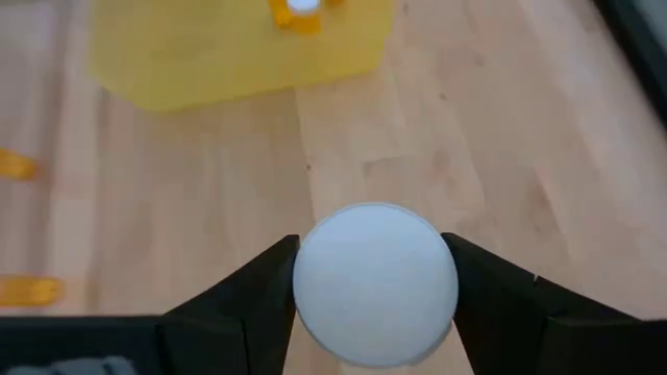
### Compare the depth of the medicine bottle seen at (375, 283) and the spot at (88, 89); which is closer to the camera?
The medicine bottle seen at (375, 283).

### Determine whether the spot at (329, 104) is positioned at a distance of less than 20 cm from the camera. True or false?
False.

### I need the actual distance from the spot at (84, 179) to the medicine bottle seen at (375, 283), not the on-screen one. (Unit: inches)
Around 13.2 in.

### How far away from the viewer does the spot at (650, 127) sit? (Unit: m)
Around 0.284 m.

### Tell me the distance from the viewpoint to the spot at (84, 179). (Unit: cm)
Around 31.3 cm.

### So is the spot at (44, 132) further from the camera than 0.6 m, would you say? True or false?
False.

